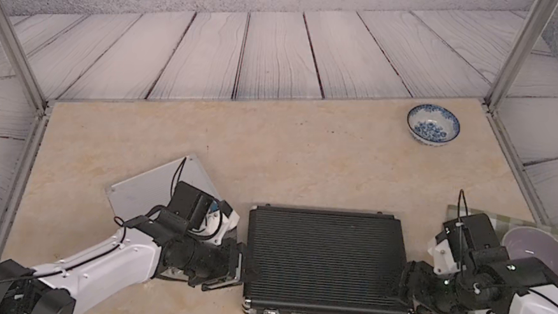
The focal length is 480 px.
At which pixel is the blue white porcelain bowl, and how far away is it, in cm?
(435, 126), 115.7 cm
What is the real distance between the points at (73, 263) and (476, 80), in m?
1.091
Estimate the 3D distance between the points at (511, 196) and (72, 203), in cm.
96.0
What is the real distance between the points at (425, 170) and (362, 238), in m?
0.283
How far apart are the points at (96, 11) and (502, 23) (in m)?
0.922
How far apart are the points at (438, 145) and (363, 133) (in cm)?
17.1
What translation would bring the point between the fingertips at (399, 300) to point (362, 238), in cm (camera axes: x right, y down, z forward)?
-4.1, -8.7, 9.3
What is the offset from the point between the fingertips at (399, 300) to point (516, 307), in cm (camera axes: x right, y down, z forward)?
4.7, -8.2, -26.8
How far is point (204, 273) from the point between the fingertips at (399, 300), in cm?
34.4
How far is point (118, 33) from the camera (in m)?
1.118
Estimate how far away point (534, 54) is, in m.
1.113
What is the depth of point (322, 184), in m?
1.075
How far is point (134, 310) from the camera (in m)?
0.892
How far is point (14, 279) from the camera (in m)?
0.471
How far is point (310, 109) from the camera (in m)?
1.232
